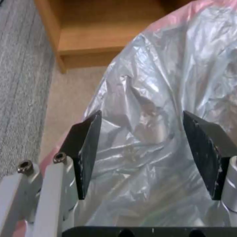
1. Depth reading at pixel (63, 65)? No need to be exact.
Somewhere near 49cm.
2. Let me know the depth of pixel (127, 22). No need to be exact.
Approximately 50cm.
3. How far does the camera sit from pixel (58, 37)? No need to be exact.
The camera is 47cm from pixel (58, 37).
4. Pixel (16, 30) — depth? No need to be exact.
I'd estimate 61cm.
